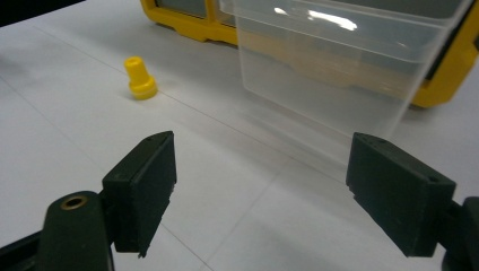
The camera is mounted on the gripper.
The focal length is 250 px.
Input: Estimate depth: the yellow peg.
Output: 24.0 cm
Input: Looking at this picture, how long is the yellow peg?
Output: 4.2 cm
